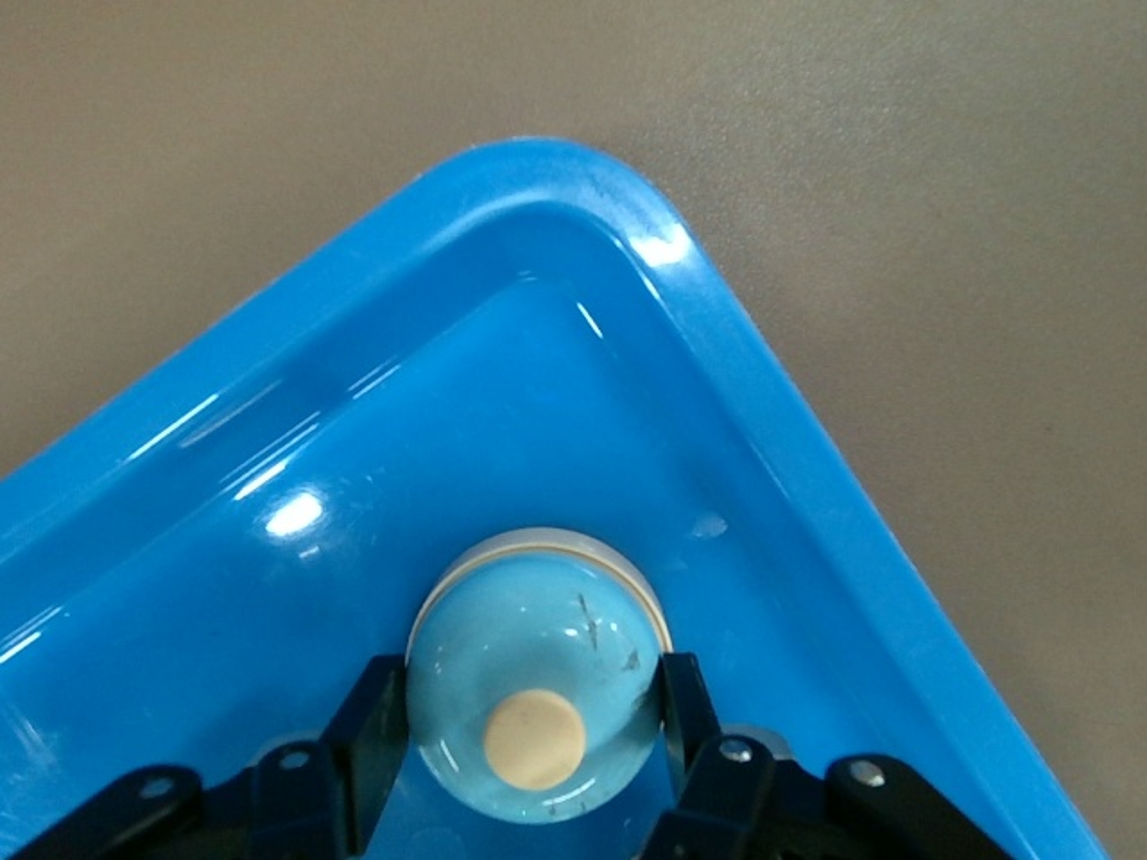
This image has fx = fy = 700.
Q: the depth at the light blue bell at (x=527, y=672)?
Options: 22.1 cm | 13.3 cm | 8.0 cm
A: 13.3 cm
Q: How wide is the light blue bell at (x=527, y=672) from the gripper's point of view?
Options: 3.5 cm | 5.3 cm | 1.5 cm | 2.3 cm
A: 5.3 cm
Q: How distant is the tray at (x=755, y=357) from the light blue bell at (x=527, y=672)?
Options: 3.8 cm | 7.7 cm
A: 7.7 cm
